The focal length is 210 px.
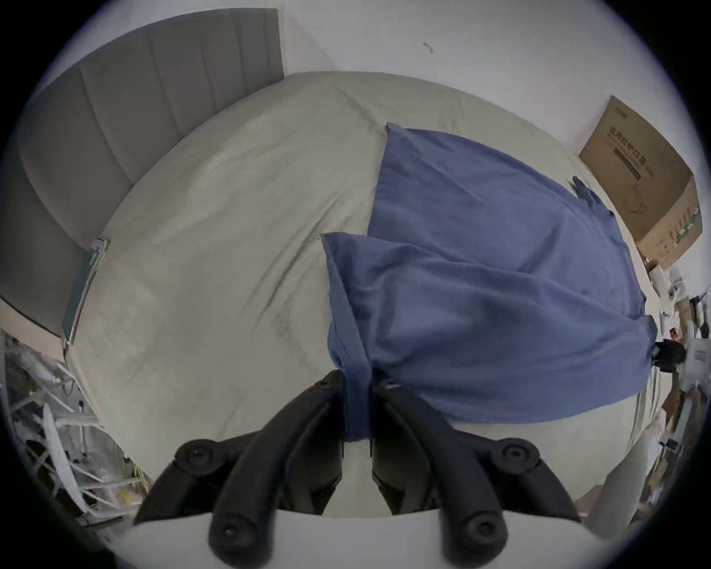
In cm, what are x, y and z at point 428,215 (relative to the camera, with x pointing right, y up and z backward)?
(6.5, 6.2, -17.4)

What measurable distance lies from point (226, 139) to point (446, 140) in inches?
13.88

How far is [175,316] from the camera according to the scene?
12.6cm

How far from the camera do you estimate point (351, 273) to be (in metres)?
0.15

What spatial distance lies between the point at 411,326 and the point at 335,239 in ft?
0.27

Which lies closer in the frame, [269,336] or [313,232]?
[269,336]

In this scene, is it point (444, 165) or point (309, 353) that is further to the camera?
point (444, 165)

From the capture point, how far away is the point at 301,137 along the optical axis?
23.4 centimetres

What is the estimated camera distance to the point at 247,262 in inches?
5.85

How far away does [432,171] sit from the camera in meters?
0.21

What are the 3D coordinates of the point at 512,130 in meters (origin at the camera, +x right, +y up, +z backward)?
(0.433, 0.429, -0.365)

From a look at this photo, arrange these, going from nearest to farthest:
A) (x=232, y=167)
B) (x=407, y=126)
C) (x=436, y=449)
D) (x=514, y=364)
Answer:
(x=436, y=449)
(x=514, y=364)
(x=232, y=167)
(x=407, y=126)

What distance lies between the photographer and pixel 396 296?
13.8 cm

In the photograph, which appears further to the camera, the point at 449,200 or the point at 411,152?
the point at 411,152

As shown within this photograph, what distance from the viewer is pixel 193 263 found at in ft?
0.48

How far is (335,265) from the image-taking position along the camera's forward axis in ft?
0.48

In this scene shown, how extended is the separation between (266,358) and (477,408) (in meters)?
0.14

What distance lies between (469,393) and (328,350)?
0.10 metres

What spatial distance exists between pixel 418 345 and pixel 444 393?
3.9 centimetres

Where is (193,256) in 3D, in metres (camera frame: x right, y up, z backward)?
(-0.144, 0.025, -0.150)

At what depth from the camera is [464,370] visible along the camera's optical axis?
11.9cm

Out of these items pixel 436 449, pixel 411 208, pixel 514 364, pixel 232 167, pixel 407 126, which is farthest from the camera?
pixel 407 126

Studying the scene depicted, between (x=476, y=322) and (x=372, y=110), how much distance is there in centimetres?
38.0
